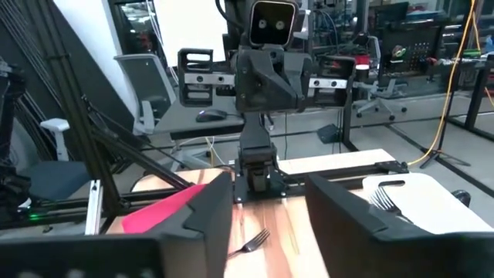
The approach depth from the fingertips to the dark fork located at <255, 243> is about 29.6 cm.
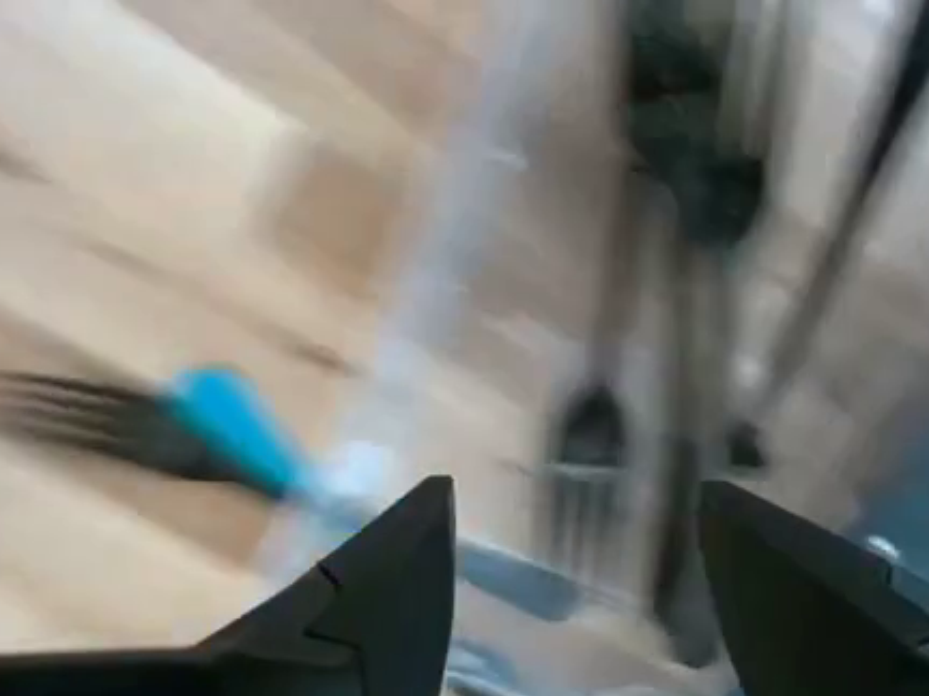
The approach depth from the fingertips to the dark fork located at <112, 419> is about 9.2 cm.
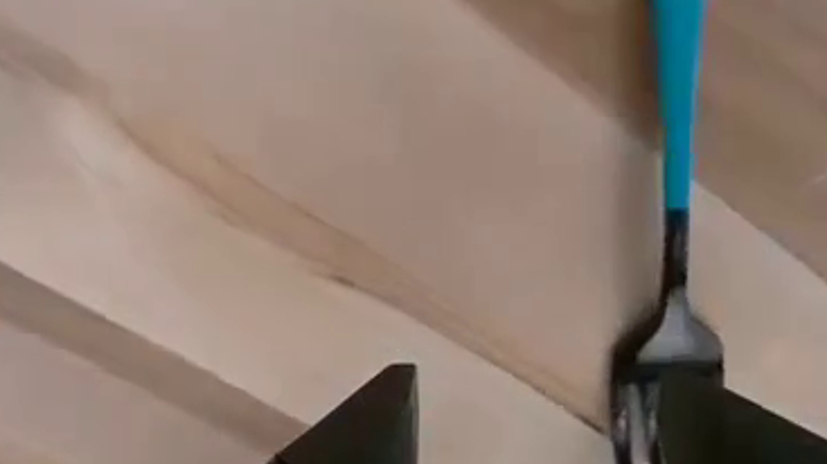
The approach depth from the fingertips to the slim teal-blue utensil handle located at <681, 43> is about 2.1 cm.
